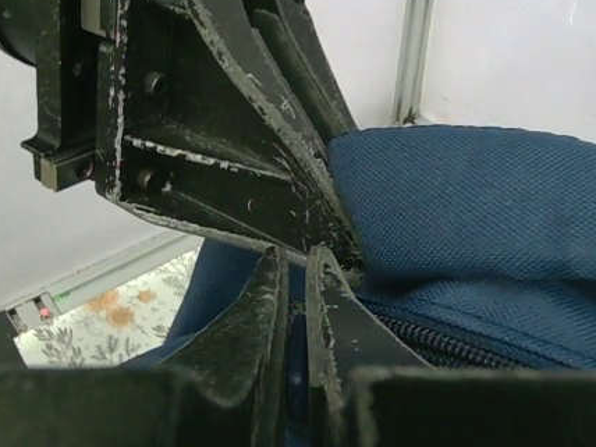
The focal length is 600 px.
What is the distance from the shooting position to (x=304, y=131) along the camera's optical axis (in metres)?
0.160

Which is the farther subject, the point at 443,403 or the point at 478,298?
the point at 478,298

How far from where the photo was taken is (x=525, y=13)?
78.1 centimetres

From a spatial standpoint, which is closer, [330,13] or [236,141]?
[236,141]

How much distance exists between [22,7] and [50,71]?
0.028 m

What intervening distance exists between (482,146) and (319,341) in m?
0.075

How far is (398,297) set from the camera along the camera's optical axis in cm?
15.1

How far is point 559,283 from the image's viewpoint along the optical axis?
13.3 centimetres

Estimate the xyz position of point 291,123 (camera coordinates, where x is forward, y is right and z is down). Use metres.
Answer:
(0.157, -0.002, -0.026)

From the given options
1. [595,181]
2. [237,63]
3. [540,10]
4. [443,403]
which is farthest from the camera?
[540,10]

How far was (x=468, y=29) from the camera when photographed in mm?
864

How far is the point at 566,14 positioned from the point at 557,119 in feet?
0.471

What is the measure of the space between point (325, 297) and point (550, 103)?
80.3 cm

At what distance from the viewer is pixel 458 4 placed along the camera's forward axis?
2.817 ft

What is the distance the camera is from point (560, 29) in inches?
29.57

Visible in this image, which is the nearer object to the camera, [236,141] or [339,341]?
[339,341]

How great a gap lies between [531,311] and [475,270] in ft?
0.049

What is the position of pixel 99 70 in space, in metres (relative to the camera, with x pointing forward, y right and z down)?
(0.162, -0.054, -0.042)

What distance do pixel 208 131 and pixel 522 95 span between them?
0.770 m

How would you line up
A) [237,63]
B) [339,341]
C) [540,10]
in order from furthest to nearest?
[540,10] > [237,63] > [339,341]

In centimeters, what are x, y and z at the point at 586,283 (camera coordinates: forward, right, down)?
(13.2, 6.4, 1.3)

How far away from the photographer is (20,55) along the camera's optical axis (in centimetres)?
18.9

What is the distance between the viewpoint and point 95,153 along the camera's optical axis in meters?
0.175
